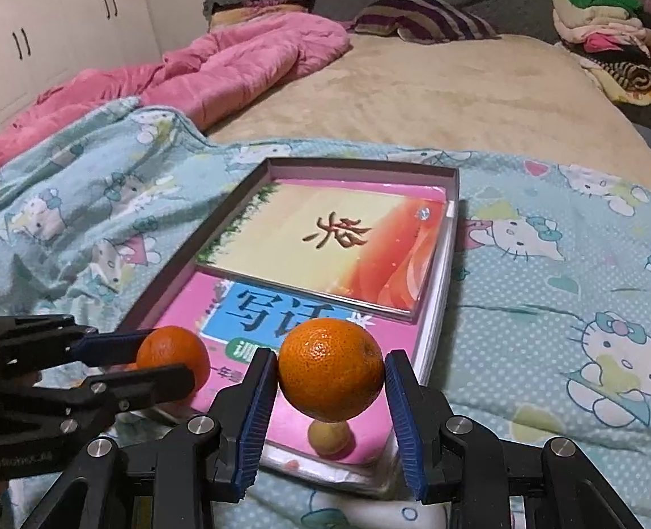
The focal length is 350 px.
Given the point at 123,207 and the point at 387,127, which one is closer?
the point at 123,207

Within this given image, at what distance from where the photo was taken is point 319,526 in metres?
0.137

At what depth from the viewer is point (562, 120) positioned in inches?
18.61

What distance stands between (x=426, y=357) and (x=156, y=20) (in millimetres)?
3122

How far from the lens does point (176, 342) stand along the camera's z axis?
163 mm

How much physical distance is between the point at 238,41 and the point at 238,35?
2.9cm

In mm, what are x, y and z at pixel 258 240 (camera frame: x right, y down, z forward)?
(-62, -22, 321)

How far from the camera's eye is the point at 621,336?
0.184m

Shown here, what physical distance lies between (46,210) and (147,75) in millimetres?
737

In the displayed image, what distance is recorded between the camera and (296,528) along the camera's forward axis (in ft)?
0.489

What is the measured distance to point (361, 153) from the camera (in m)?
0.428

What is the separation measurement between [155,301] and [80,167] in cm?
32.1

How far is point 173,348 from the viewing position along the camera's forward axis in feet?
0.526

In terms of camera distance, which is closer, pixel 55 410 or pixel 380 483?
pixel 55 410

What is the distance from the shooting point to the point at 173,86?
1.950ft

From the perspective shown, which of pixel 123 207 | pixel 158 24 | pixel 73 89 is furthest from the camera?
pixel 158 24

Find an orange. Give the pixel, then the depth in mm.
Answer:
[331, 371], 107 mm

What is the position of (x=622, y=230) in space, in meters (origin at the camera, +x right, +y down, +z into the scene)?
(0.302, -0.036, 0.260)
